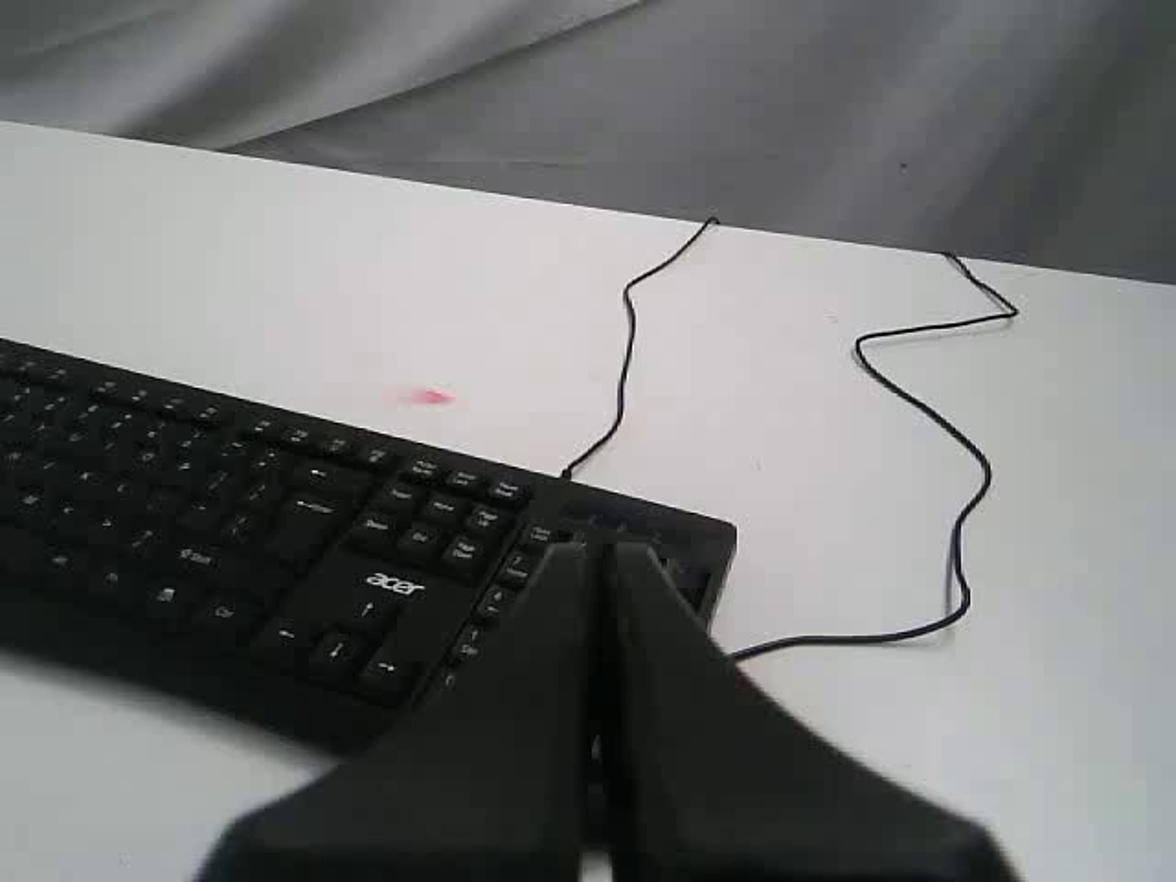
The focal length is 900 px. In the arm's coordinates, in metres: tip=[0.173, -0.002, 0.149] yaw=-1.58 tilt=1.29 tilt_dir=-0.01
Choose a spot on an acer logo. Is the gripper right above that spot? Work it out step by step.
Acer logo: pixel (381, 579)
Spot straight below the gripper: below the image
Offset right in the image ≈ -0.070 m
Offset up in the image ≈ 0.153 m
Image right, in the arm's axes = (cos(yaw), sin(yaw)) = (cos(-1.58), sin(-1.58)) = (-0.009, -1.000)
Image up, in the arm's axes = (-sin(yaw), cos(yaw)) = (1.000, -0.009)
Move = offset right × image right + offset up × image up = -0.070 × (-0.009, -1.000) + 0.153 × (1.000, -0.009) = (0.154, 0.069) m
Target = tip + move = (0.173, -0.002) + (0.154, 0.069) = (0.327, 0.067) m
Distance to move = √(0.154² + 0.069²) = 0.169 m
Lined up (within 0.02 m)? 0.169 ≥ 0.02, so no
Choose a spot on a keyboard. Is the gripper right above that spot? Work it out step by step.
Keyboard: pixel (296, 574)
Spot straight below the gripper: below the image
Offset right in the image ≈ -0.101 m
Offset up in the image ≈ 0.156 m
Image right, in the arm's axes = (cos(yaw), sin(yaw)) = (cos(-1.58), sin(-1.58)) = (-0.009, -1.000)
Image up, in the arm's axes = (-sin(yaw), cos(yaw)) = (1.000, -0.009)
Move = offset right × image right + offset up × image up = -0.101 × (-0.009, -1.000) + 0.156 × (1.000, -0.009) = (0.157, 0.100) m
Target = tip + move = (0.173, -0.002) + (0.157, 0.100) = (0.330, 0.098) m
Distance to move = √(0.157² + 0.100²) = 0.186 m
Lined up (within 0.02 m)? 0.186 ≥ 0.02, so no
